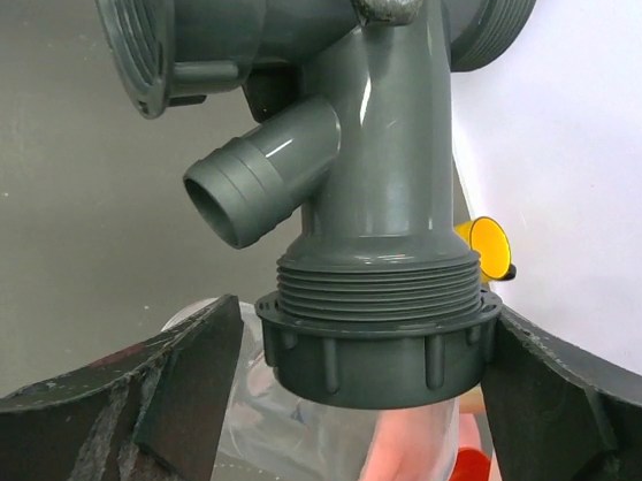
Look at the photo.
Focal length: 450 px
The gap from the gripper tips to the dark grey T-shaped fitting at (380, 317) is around 0.049 metres.
